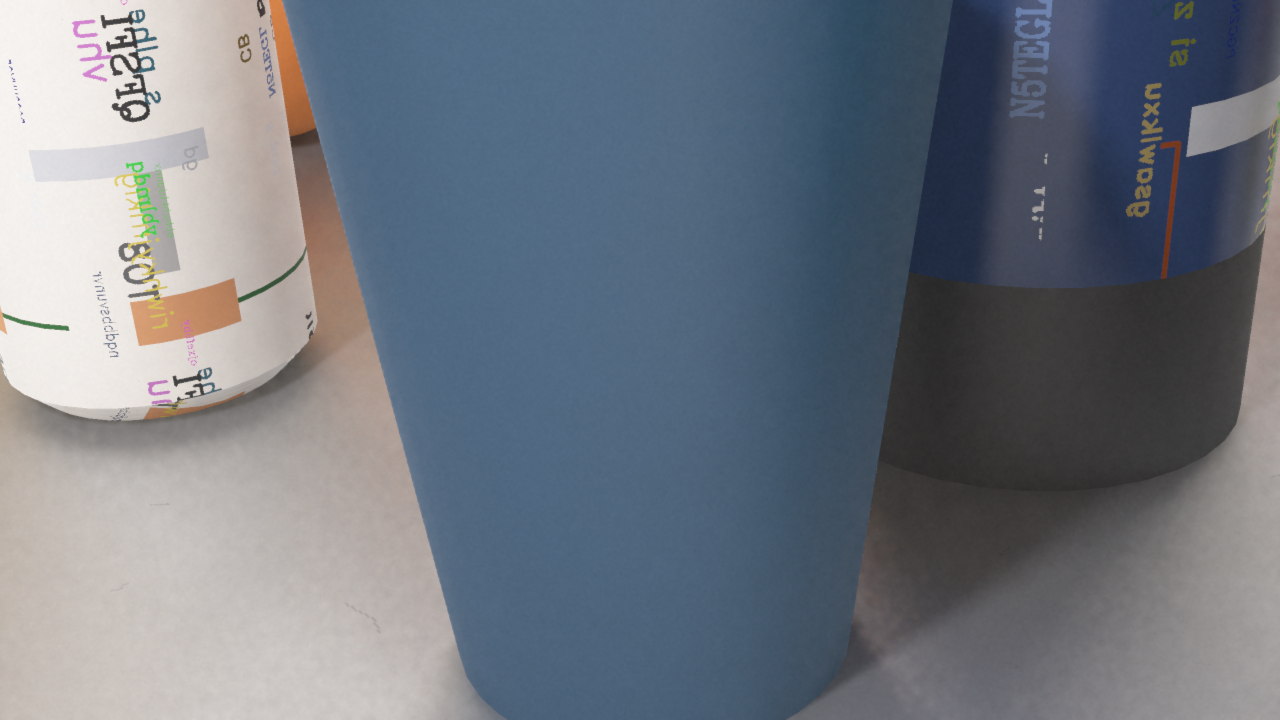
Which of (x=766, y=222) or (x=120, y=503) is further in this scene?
(x=120, y=503)

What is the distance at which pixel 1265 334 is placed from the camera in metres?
0.333

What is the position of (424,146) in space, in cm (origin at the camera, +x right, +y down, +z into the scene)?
(-2.5, -2.4, 17.6)

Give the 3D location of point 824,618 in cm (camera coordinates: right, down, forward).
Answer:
(2.6, 3.7, 22.2)

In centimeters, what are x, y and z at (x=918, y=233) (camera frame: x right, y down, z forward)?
(4.8, -2.2, 26.7)

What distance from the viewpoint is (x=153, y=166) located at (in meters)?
0.295

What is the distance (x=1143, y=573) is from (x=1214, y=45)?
0.086 m

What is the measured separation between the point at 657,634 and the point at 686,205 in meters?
0.064

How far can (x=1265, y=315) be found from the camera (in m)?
0.341

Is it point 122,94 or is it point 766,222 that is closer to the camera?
point 766,222

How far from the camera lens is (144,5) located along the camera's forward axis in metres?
0.283

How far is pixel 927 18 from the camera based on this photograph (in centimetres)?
18.2

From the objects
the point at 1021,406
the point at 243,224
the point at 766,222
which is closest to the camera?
the point at 766,222

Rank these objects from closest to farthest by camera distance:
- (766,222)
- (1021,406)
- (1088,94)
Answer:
1. (766,222)
2. (1088,94)
3. (1021,406)

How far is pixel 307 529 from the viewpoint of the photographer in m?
0.280

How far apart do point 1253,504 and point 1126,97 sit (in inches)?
3.07

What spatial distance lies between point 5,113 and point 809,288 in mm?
176

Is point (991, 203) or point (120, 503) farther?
point (120, 503)

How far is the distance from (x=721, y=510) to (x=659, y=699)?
0.033 m

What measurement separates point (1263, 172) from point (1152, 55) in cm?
4.1

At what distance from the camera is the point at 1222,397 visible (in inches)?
11.26

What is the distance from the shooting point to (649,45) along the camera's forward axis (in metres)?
0.163

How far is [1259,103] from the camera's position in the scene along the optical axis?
26.0 cm
